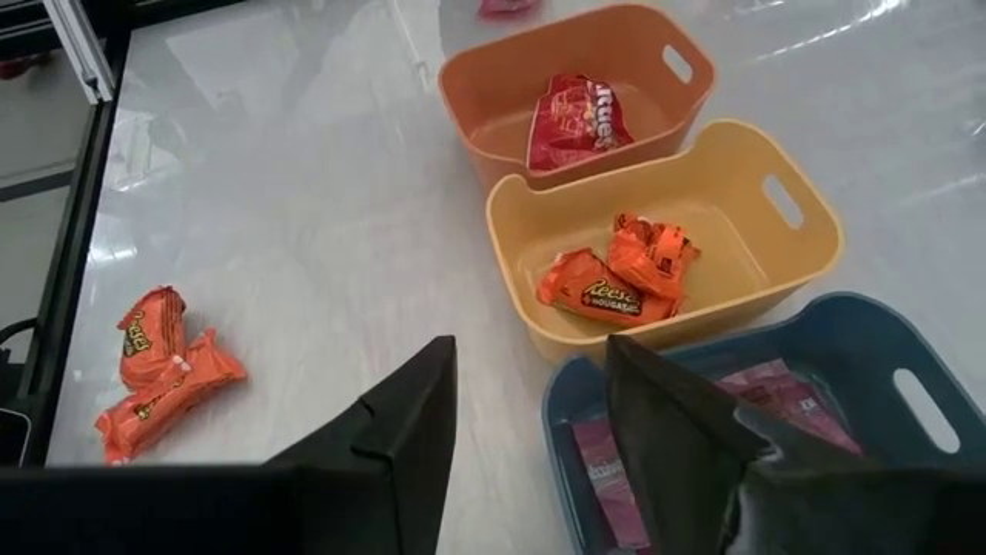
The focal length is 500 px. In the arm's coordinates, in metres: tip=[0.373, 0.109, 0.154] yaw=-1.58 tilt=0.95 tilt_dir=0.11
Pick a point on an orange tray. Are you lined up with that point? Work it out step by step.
Orange tray: pixel (503, 96)
Going straight down, the gripper lands at: (557, 463)
Error right in the image: about -0.022 m
Error up in the image: about 0.255 m
Image right, in the arm's axes = (cos(yaw), sin(yaw)) = (cos(-1.58), sin(-1.58)) = (-0.009, -1.000)
Image up, in the arm's axes = (-sin(yaw), cos(yaw)) = (1.000, -0.009)
Move = error right * image right + error up * image up = -0.022 * (-0.009, -1.000) + 0.255 * (1.000, -0.009) = (0.255, 0.020) m
New position = tip + move = (0.373, 0.109) + (0.255, 0.020) = (0.628, 0.129) m
Distance to move = sqrt(0.255^2 + 0.020^2) = 0.256 m
Lined up (within 0.02 m)? 0.256 >= 0.02, so no
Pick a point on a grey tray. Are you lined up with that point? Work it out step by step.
Grey tray: pixel (863, 387)
Going straight down, the gripper lands at: (557, 463)
Error right in the image: about 0.138 m
Error up in the image: about 0.037 m
Image right, in the arm's axes = (cos(yaw), sin(yaw)) = (cos(-1.58), sin(-1.58)) = (-0.009, -1.000)
Image up, in the arm's axes = (-sin(yaw), cos(yaw)) = (1.000, -0.009)
Move = error right * image right + error up * image up = 0.138 * (-0.009, -1.000) + 0.037 * (1.000, -0.009) = (0.036, -0.138) m
New position = tip + move = (0.373, 0.109) + (0.036, -0.138) = (0.409, -0.029) m
Distance to move = sqrt(0.036^2 + (-0.138)^2) = 0.143 m
Lined up (within 0.02 m)? 0.143 >= 0.02, so no
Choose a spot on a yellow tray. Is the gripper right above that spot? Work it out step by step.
Yellow tray: pixel (743, 238)
Going straight down, the gripper lands at: (557, 463)
Error right in the image: about 0.113 m
Error up in the image: about 0.132 m
Image right, in the arm's axes = (cos(yaw), sin(yaw)) = (cos(-1.58), sin(-1.58)) = (-0.009, -1.000)
Image up, in the arm's axes = (-sin(yaw), cos(yaw)) = (1.000, -0.009)
Move = error right * image right + error up * image up = 0.113 * (-0.009, -1.000) + 0.132 * (1.000, -0.009) = (0.131, -0.114) m
New position = tip + move = (0.373, 0.109) + (0.131, -0.114) = (0.504, -0.005) m
Distance to move = sqrt(0.131^2 + (-0.114)^2) = 0.174 m
Lined up (within 0.02 m)? 0.174 >= 0.02, so no
